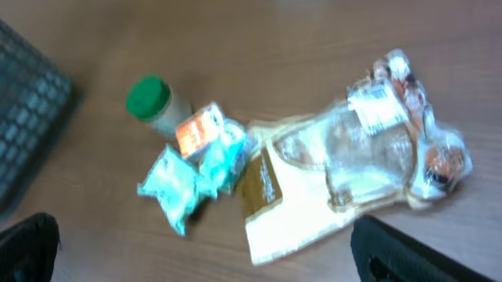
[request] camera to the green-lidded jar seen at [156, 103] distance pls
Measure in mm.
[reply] 421 millimetres
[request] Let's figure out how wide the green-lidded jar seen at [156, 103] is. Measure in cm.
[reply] 6.1 centimetres
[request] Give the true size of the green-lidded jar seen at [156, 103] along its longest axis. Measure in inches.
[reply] 3.4 inches
